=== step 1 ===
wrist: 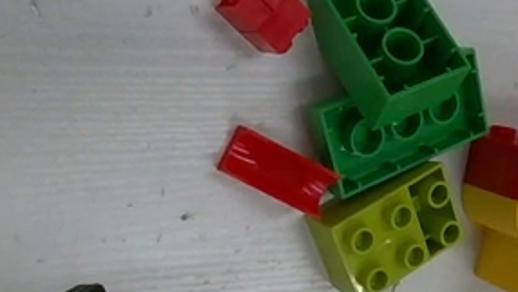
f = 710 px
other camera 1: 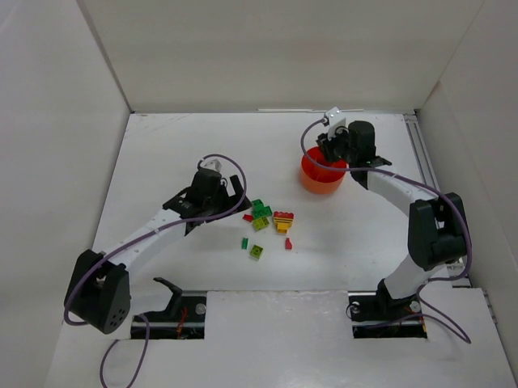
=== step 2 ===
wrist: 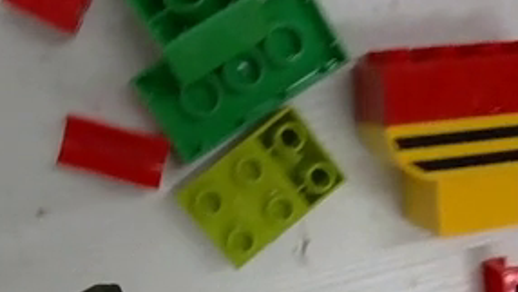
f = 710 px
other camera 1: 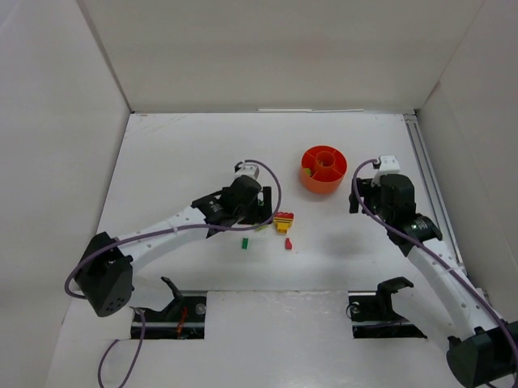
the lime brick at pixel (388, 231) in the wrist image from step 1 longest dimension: 2 inches
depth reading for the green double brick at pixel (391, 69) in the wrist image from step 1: 9 inches
